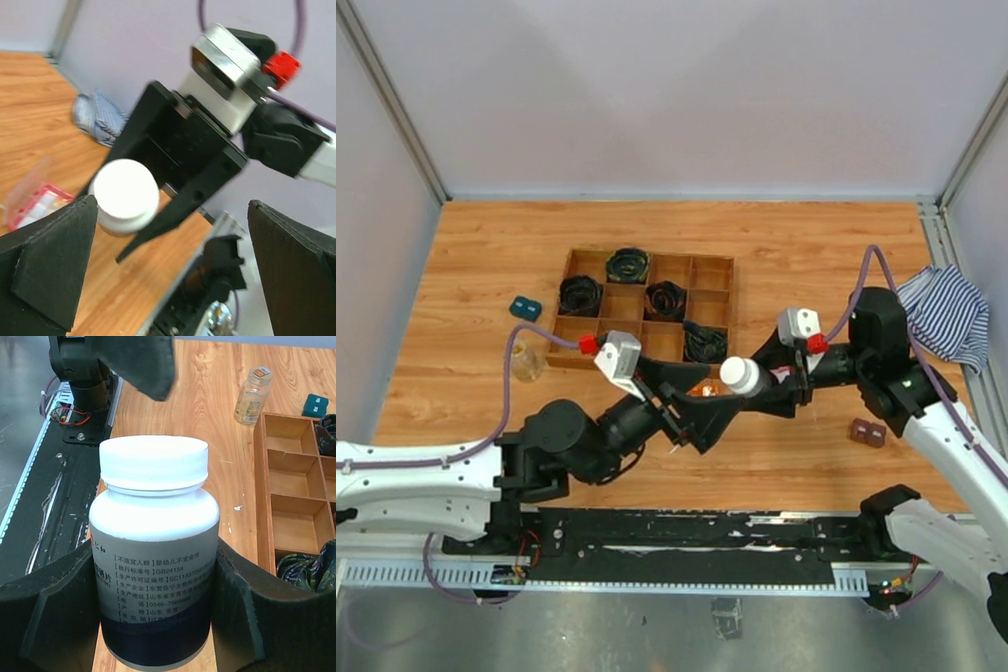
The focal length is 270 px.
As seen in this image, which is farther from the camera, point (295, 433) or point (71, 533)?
point (295, 433)

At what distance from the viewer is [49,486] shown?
0.436 meters

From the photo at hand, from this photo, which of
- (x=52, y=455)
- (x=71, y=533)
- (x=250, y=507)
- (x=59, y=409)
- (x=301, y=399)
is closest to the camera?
(x=71, y=533)

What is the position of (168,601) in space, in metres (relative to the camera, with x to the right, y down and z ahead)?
(0.000, 0.034, 0.094)

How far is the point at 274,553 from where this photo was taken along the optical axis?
34.4cm

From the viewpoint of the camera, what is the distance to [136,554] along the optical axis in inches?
3.40

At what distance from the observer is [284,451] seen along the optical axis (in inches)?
16.82

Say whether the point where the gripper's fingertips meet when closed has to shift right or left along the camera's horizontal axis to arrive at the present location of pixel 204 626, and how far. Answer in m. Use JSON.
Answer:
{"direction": "right", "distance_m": 0.020}

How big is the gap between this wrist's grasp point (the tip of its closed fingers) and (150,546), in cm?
6.4

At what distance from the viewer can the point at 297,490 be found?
44.3cm

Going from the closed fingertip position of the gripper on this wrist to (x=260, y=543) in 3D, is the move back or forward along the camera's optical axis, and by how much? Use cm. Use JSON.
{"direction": "forward", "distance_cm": 23.5}

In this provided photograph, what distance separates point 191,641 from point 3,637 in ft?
0.231

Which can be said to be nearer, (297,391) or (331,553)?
(331,553)

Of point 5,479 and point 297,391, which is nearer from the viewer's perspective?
point 5,479

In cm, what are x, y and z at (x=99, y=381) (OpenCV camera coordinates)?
(-11.6, -20.5, 45.5)

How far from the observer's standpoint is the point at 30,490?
43.0 centimetres

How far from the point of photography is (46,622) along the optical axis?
69 millimetres

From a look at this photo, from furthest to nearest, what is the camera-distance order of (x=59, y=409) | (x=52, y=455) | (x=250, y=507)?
(x=59, y=409) > (x=52, y=455) > (x=250, y=507)

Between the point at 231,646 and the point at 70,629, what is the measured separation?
0.166 ft

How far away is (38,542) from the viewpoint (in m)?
0.388

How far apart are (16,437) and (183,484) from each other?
0.500m

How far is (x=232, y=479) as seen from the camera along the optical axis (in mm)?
456

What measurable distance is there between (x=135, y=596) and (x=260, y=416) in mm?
453

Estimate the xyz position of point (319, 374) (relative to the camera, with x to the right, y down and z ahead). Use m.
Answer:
(0.346, -0.296, 0.614)

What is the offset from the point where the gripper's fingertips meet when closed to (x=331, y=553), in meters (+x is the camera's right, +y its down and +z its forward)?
(0.192, 0.038, 0.157)

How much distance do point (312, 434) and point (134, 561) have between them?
465mm

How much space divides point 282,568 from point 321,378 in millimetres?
497
